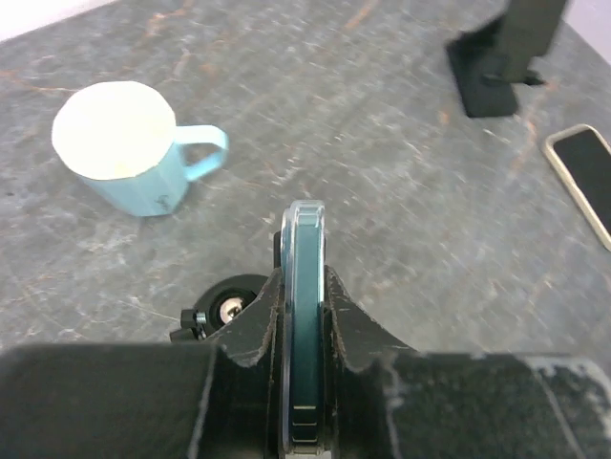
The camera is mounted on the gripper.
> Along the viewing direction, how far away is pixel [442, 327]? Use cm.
36.5 centimeters
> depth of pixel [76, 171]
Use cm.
25.5 centimeters
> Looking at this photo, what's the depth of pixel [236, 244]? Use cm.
36.7 centimeters
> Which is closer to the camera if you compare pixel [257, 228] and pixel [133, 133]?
pixel [133, 133]
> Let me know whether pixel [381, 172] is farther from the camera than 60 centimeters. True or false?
false
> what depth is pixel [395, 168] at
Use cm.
41.5 centimeters
